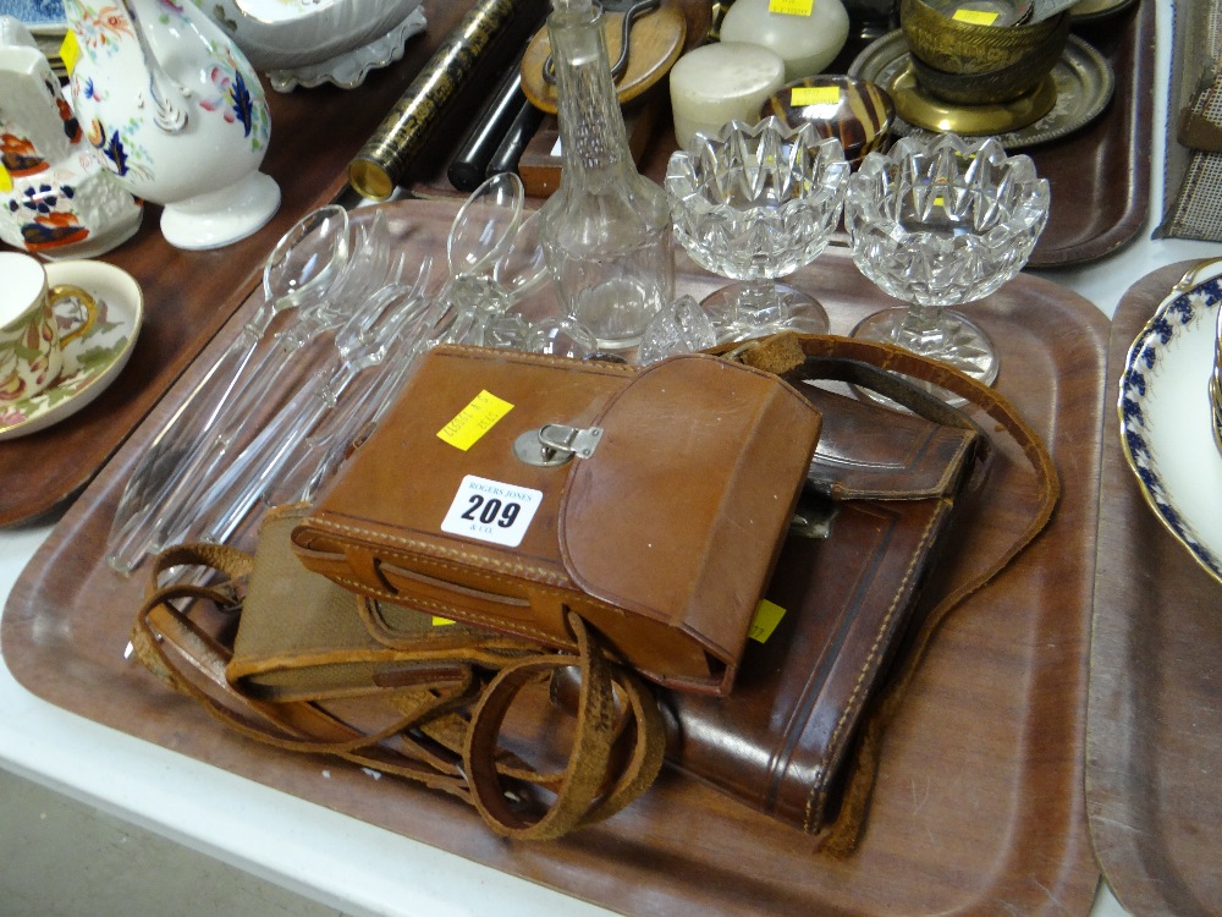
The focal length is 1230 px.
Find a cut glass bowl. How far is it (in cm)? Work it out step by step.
Pixel: (759, 218)
Opposite edges: (759, 122), (759, 335)
Size in the image = 335 - 122 = 213 px
True size ≈ 10.4 cm
Depth = focal length * true size / size in the image = 1230 * 10.4 / 213 = 60.1 cm
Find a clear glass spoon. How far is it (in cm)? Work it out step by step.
Pixel: (209, 400)
Opposite edges: (106, 561), (341, 209)
Size in the image = sqrt((341 - 106)^2 + (561 - 209)^2) = 423 px
True size ≈ 22.4 cm
Depth = focal length * true size / size in the image = 1230 * 22.4 / 423 = 65.1 cm
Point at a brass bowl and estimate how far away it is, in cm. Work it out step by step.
Pixel: (995, 78)
Opposite edges: (924, 91), (1063, 53)
Size in the image = sqrt((1063 - 924)^2 + (91 - 53)^2) = 144 px
True size ≈ 7.7 cm
Depth = focal length * true size / size in the image = 1230 * 7.7 / 144 = 65.8 cm
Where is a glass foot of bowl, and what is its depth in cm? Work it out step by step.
Pixel: (935, 346)
Opposite edges: (854, 328), (1000, 363)
Size in the image = sqrt((1000 - 854)^2 + (363 - 328)^2) = 150 px
True size ≈ 7.0 cm
Depth = focal length * true size / size in the image = 1230 * 7.0 / 150 = 57.4 cm
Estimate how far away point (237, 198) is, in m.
0.735
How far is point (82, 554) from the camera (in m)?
0.591
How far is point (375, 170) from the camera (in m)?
0.718
